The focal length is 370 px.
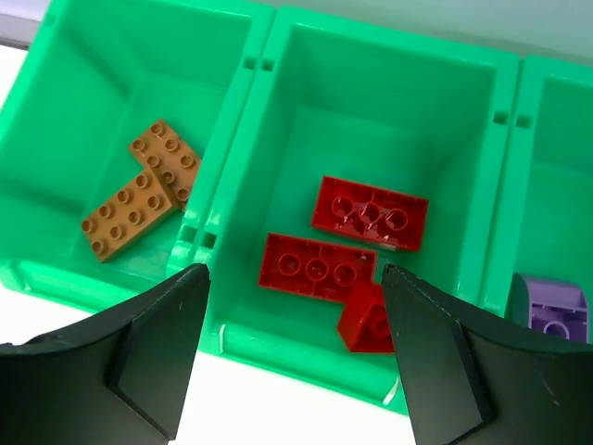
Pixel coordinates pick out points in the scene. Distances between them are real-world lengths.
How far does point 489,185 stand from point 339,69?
0.328 feet

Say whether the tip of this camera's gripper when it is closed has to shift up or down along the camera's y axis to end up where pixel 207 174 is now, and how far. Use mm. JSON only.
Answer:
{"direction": "up", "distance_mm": 42}

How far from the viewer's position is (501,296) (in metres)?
0.147

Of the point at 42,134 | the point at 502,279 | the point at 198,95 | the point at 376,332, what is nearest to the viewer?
the point at 502,279

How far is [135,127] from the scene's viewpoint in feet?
0.842

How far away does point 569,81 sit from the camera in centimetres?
16.5

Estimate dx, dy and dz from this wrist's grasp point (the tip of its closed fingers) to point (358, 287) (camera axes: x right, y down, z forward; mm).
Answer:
(35, 15, 47)

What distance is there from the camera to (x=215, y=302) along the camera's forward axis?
0.176 meters

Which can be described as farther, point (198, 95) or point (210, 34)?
point (198, 95)

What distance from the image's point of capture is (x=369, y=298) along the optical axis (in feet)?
0.597

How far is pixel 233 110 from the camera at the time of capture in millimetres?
173

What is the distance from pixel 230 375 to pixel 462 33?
0.241 metres

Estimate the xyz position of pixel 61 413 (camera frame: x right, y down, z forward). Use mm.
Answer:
(-39, 33, 61)

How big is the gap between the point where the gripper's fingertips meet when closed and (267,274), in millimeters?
61

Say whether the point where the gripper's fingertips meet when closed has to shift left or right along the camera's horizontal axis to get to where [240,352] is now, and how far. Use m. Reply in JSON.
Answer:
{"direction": "left", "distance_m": 0.028}

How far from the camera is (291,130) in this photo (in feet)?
0.796

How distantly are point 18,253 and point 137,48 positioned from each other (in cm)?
14.2

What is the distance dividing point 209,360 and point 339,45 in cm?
19.5

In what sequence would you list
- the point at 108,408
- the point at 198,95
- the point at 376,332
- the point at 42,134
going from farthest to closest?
the point at 198,95
the point at 42,134
the point at 376,332
the point at 108,408

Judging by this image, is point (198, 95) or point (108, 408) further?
point (198, 95)

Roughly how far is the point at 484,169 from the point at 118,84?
228 millimetres

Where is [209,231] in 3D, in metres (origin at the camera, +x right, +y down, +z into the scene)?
(-0.037, 0.005, 0.161)

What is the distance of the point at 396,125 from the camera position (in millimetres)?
232

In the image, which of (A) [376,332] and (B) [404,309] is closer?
(B) [404,309]

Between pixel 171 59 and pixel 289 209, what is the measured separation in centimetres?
12.3

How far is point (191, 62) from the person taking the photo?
23.0cm

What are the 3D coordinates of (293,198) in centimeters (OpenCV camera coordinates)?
(0.0, -1.4, 23.4)
